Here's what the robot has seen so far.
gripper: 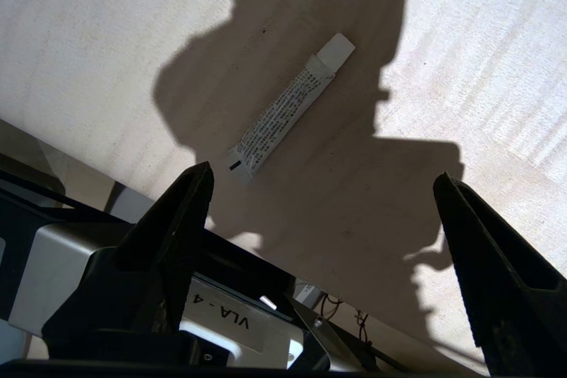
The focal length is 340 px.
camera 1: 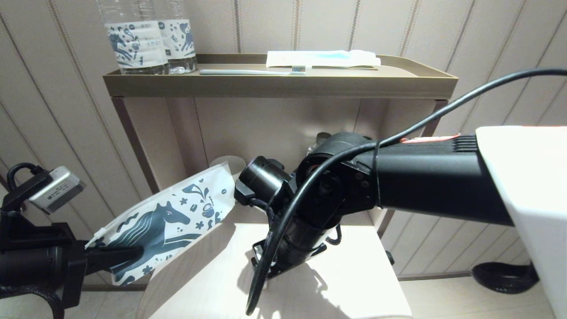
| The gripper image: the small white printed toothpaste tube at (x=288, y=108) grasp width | 0.5 inches |
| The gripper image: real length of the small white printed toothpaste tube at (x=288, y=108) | 3.0 inches |
